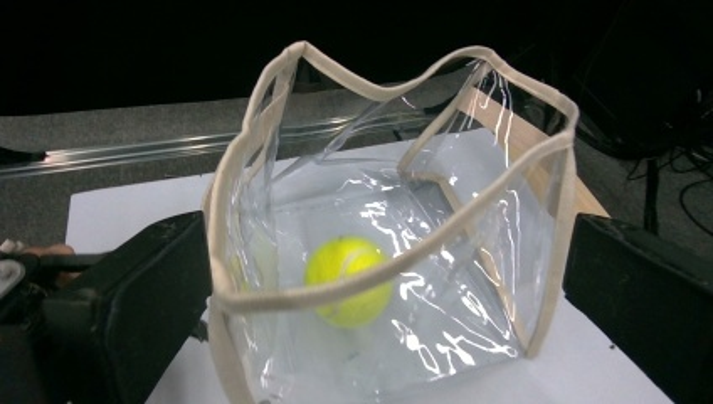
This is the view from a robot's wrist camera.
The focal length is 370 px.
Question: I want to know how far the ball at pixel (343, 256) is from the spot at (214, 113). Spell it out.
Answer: One thousand two hundred seven millimetres

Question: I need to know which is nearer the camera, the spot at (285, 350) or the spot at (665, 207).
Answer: The spot at (285, 350)

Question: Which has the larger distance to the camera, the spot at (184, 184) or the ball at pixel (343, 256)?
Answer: The spot at (184, 184)

